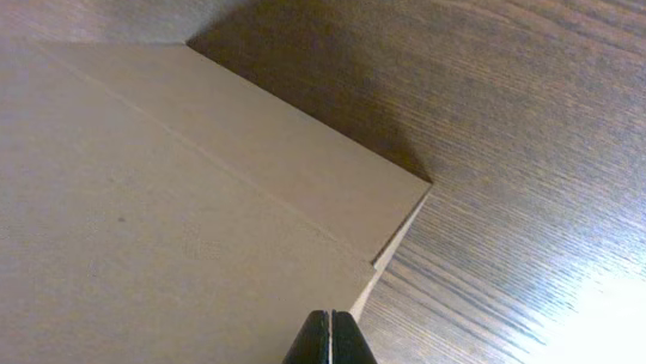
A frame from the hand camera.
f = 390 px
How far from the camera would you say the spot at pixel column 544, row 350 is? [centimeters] 21.3
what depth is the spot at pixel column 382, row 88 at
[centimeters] 21.2
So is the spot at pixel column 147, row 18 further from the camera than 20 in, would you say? nope
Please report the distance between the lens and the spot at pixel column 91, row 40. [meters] 0.309
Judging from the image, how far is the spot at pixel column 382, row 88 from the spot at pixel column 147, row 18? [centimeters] 17.9
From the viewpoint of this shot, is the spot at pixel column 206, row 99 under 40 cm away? yep
